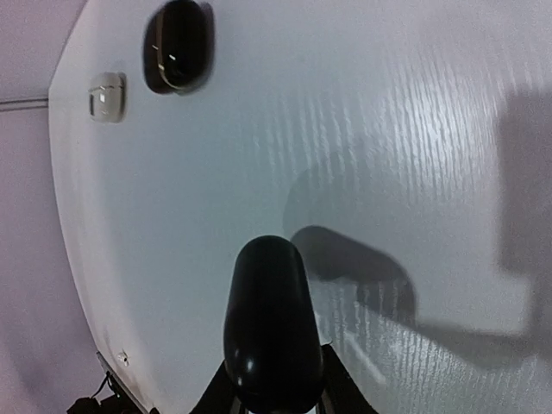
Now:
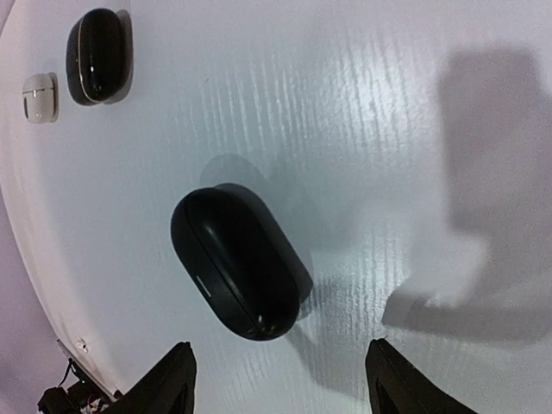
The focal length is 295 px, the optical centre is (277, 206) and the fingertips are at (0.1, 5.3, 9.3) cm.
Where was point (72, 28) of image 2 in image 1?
[152, 17]
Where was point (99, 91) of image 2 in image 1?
[178, 76]
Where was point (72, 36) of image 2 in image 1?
[152, 23]
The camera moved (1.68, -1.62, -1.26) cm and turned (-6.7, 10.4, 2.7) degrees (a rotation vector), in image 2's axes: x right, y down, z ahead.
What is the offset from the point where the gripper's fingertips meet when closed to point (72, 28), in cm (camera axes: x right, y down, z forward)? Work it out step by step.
In image 1: (152, 17)
Lens distortion: too large to triangulate
Depth by eye ≈ 11.5 cm
Right of the camera ≈ -11.3 cm
Down from the camera ≈ -9.8 cm
From the fingertips = (right, down, depth) - fingertips = (-11.3, -9.8, 11.5) - (0.1, 5.3, 9.3) = (-11.4, -15.1, 2.2) cm
Is that point where the fingertips would close? no
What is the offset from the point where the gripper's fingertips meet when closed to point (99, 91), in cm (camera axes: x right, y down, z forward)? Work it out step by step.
In image 1: (178, 76)
Lens distortion: too large to triangulate
Depth by eye ≈ 12.3 cm
Right of the camera ≈ -9.1 cm
Down from the camera ≈ -5.9 cm
From the fingertips = (right, down, depth) - fingertips = (-9.1, -5.9, 12.3) - (0.1, 5.3, 9.3) = (-9.2, -11.2, 3.0) cm
Is that point where the fingertips would close? no
